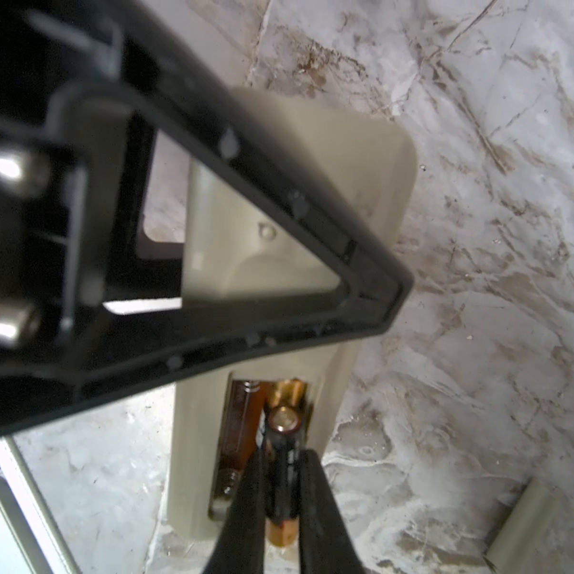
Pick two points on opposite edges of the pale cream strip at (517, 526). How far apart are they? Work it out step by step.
Actual size ≈ 2.4 cm
Edges: (505, 519), (539, 539)
Size in pixels = √((539 - 505)² + (539 - 519)²) = 39 px
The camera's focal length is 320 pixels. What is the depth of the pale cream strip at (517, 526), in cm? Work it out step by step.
Distance from the camera = focal length × actual size / size in pixels = 320 × 2.4 / 39 = 19.7 cm
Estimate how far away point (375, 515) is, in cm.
19.7
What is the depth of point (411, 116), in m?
0.200
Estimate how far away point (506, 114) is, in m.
0.205
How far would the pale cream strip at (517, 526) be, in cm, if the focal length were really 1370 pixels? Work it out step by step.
Distance from the camera = focal length × actual size / size in pixels = 1370 × 2.4 / 39 = 84.3 cm
